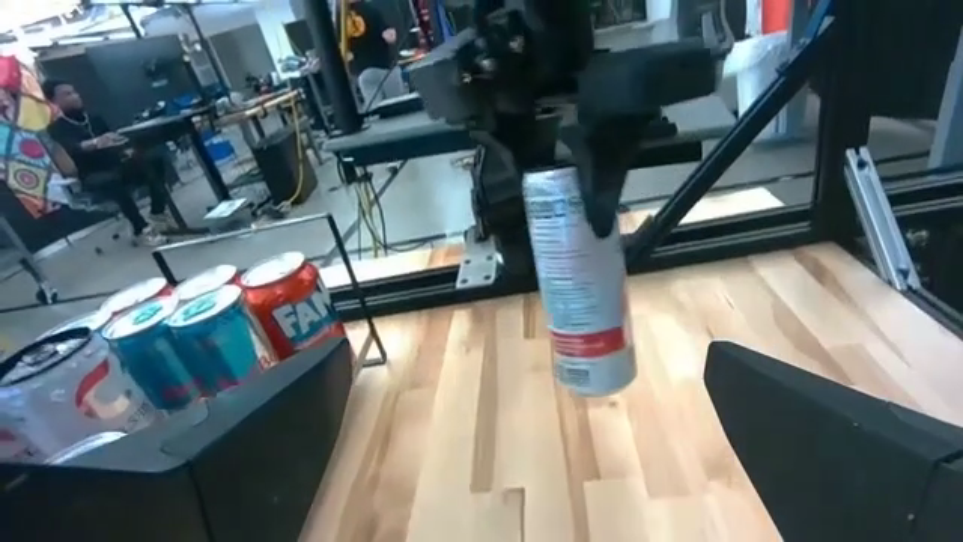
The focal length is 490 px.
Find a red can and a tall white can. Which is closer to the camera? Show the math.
Red can: pixel (122, 303), depth ≈ 40.6 cm
Tall white can: pixel (580, 261), depth ≈ 30.2 cm
Depths: 30.2 < 40.6
Closer: tall white can
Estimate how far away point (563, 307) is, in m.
0.315
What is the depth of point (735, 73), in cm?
295.5
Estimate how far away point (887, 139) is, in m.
2.722
